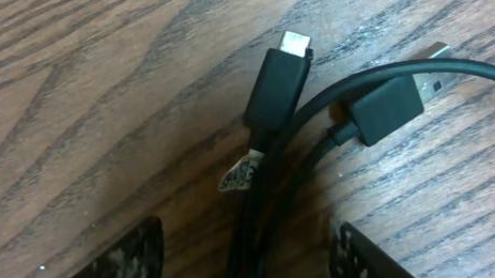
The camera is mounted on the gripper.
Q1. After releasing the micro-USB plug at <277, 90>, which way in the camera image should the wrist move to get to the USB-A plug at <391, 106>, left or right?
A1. right

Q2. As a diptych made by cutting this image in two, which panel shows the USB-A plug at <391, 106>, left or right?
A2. right

